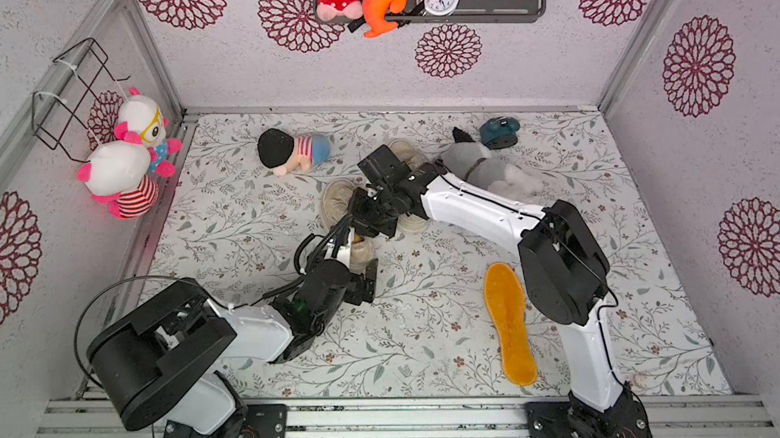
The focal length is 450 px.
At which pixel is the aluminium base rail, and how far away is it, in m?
(611, 427), 0.650 m
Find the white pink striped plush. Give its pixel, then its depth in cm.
(116, 175), 86.5 cm
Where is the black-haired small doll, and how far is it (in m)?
(282, 152), 1.055 m
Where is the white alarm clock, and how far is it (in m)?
(440, 2), 0.919 m
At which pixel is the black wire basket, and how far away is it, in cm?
(63, 113), 77.1 cm
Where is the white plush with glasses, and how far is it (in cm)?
(139, 119), 95.4 cm
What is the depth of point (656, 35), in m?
1.063
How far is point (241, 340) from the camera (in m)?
0.545
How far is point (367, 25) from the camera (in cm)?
90.1
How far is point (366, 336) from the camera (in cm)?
85.9
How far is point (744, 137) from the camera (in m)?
0.824
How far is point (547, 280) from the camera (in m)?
0.534
